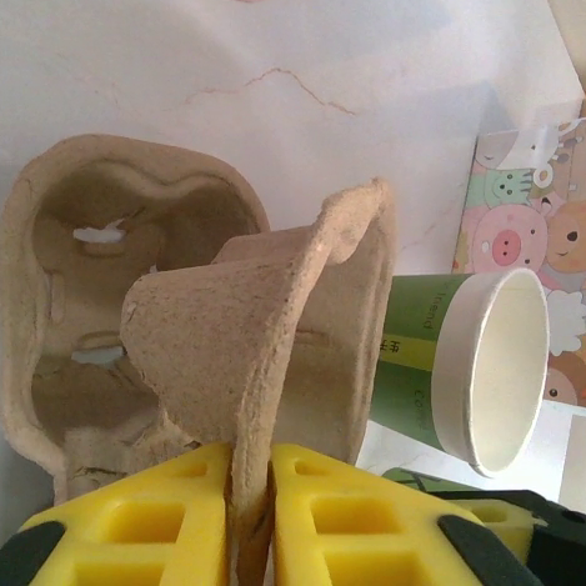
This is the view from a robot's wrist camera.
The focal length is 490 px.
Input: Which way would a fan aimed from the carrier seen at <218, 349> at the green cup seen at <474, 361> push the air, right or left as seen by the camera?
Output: right
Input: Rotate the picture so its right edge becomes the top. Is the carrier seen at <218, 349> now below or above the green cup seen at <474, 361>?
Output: below
